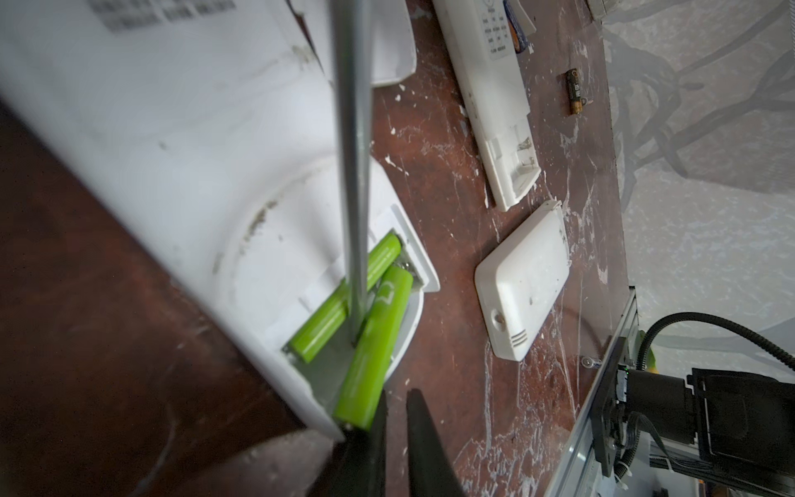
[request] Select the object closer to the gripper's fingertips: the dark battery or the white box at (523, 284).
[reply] The white box.
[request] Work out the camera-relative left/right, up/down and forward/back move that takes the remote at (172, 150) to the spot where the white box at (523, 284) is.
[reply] 108 millimeters to the right; 34 millimeters down; 100 millimeters forward.
